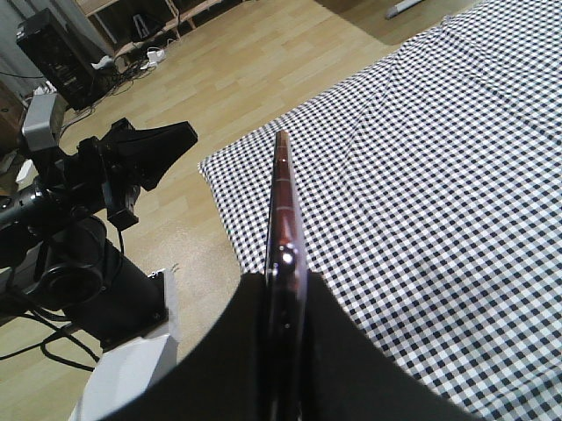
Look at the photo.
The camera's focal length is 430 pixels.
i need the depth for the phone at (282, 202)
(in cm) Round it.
13 centimetres
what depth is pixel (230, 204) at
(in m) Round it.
1.09 metres
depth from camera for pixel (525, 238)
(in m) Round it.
0.74 metres
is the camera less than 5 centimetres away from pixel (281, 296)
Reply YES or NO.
NO
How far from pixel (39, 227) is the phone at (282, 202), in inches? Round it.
14 inches
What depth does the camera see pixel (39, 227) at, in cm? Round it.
41 centimetres
